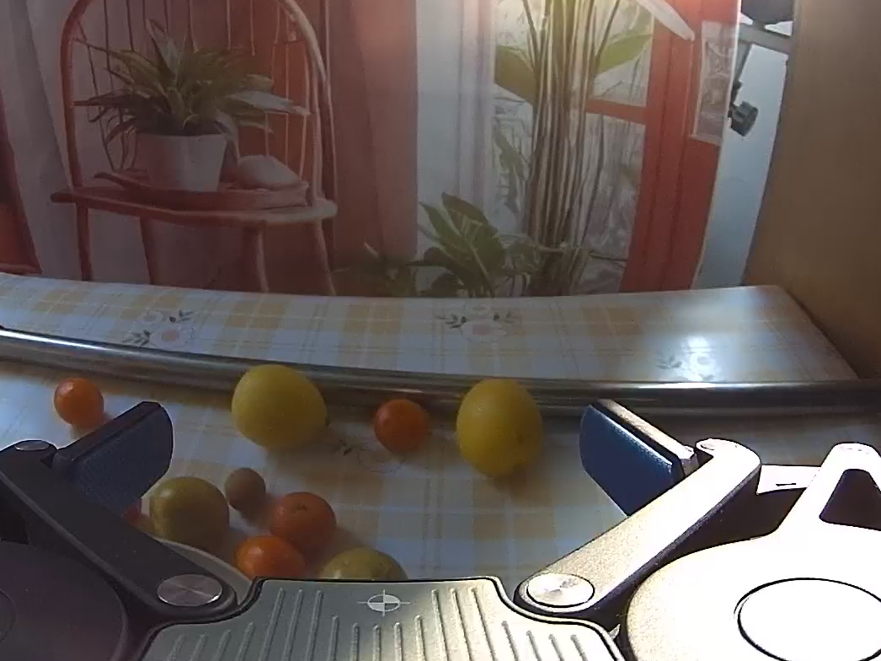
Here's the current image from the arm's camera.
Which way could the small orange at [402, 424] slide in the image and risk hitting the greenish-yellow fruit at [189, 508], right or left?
left
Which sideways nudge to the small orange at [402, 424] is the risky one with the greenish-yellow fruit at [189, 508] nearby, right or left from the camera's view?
left
